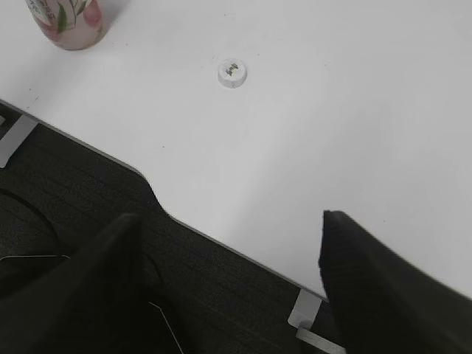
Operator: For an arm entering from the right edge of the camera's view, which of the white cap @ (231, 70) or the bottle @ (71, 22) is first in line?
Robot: the white cap
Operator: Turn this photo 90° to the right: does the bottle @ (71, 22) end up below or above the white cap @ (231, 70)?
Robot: above
